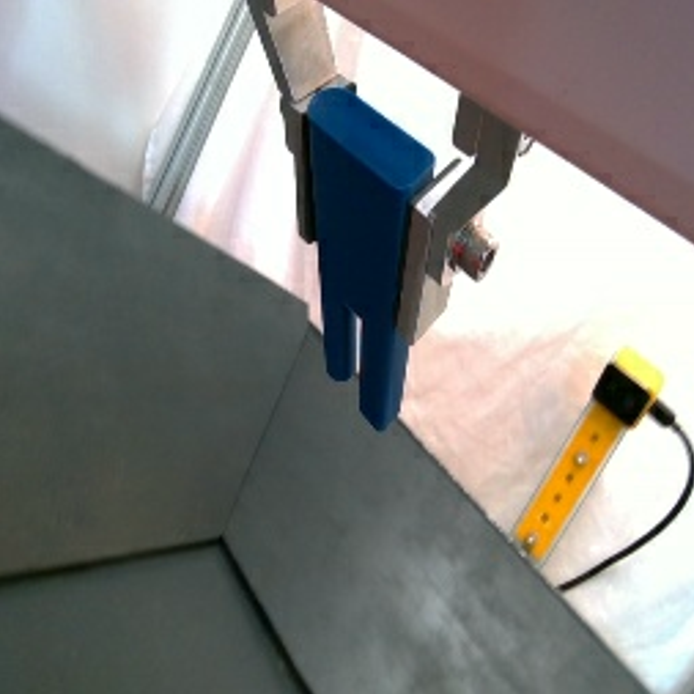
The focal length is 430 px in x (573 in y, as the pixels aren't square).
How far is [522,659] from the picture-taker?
34.4cm

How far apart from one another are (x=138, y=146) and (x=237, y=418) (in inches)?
25.11

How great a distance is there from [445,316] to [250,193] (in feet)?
1.321

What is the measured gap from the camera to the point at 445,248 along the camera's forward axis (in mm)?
107

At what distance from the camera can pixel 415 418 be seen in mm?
545

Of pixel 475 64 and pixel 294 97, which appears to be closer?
pixel 475 64

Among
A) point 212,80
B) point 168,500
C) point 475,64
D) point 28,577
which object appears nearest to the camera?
point 475,64

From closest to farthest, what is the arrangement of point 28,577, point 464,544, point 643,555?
point 28,577
point 464,544
point 643,555

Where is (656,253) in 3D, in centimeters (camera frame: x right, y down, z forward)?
(32.4, -7.3, 45.1)

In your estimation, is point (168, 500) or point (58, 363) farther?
point (168, 500)

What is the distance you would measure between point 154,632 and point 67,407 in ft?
0.418

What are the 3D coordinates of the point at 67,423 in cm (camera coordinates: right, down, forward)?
(-18.3, 3.8, 27.6)

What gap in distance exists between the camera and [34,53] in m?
0.671

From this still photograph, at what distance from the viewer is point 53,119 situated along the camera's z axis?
0.720m

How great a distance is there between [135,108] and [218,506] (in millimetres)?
691

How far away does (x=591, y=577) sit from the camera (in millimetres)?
450

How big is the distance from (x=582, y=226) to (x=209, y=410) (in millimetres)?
426

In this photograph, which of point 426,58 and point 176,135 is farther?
point 176,135

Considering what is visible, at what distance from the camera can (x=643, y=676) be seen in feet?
1.353

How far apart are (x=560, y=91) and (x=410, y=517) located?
1.229 feet

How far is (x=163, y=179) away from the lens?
0.833 metres

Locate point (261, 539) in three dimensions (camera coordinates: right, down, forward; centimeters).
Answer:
(-7.7, 13.0, 38.5)

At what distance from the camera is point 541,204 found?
507mm
